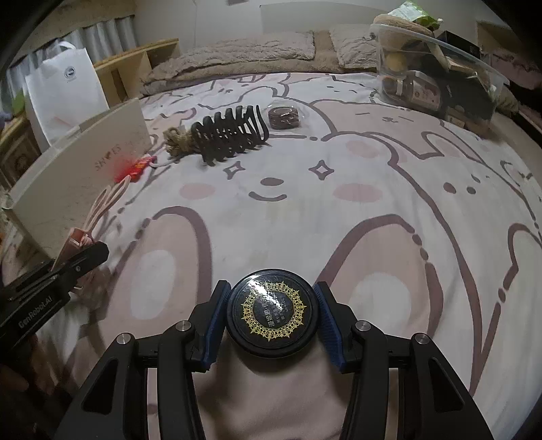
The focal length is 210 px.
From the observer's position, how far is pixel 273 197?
7.71 inches

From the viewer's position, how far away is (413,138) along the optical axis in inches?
10.17

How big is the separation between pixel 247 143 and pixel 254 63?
68.9cm

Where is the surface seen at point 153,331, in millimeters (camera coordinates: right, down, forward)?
(-85, 70, 119)

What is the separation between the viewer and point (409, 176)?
19.5 cm

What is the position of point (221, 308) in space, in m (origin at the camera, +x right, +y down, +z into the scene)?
(-0.025, 0.037, 0.094)

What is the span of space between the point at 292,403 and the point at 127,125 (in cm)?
43.8

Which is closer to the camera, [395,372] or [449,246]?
[395,372]

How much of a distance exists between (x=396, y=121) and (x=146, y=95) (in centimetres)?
111.3

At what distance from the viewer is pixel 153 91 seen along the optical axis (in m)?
0.73

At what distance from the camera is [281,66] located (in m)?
0.63

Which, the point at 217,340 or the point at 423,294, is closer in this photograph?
the point at 217,340

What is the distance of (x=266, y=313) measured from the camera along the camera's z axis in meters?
0.10

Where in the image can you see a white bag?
(66, 91)

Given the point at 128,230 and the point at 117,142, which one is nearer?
the point at 128,230

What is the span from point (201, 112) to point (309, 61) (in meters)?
0.52

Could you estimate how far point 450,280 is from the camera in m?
0.11

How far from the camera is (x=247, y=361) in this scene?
104mm
